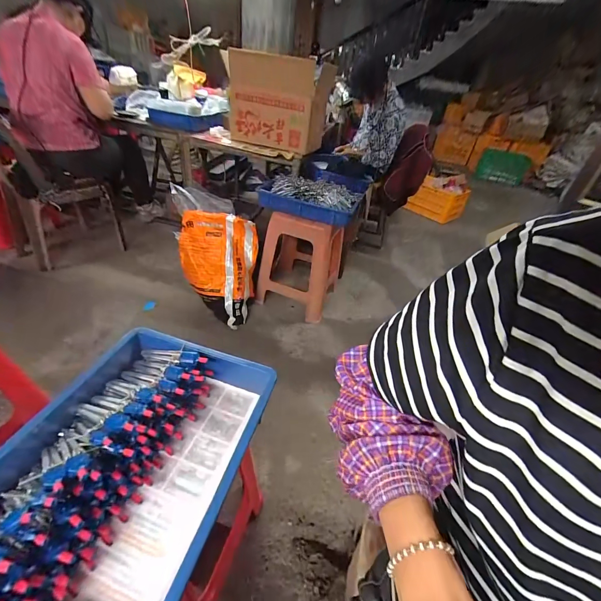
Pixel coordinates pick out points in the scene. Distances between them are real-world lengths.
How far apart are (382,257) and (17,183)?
1.961m

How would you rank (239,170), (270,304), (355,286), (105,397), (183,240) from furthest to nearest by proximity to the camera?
(239,170)
(355,286)
(270,304)
(183,240)
(105,397)

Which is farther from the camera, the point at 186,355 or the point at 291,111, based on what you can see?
the point at 291,111

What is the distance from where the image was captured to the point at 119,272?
5.300 feet

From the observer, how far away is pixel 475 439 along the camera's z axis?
0.215m

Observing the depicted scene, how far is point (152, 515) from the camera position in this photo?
41.3 centimetres

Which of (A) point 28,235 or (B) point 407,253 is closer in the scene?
(A) point 28,235

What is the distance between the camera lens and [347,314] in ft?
5.049

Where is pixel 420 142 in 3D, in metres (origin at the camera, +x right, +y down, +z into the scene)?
(0.677, -0.887, 1.732)

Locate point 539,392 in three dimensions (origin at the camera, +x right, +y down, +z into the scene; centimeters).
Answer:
(14.7, 5.7, 19.0)

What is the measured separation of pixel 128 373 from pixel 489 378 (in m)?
0.555

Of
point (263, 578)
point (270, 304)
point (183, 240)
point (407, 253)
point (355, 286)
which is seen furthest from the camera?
point (407, 253)

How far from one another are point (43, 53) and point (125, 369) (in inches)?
52.35

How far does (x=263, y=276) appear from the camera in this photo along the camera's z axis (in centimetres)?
143.9

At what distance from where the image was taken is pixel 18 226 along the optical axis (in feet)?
4.723

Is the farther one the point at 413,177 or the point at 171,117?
the point at 413,177

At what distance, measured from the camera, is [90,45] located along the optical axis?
52.34 inches

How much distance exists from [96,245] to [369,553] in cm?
179.3

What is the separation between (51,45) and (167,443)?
4.774ft

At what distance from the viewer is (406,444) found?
275 millimetres

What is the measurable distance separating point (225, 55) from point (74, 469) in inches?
57.97

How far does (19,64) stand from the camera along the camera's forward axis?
120.1 cm

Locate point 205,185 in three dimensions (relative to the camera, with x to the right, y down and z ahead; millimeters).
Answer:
(-644, -782, 2098)
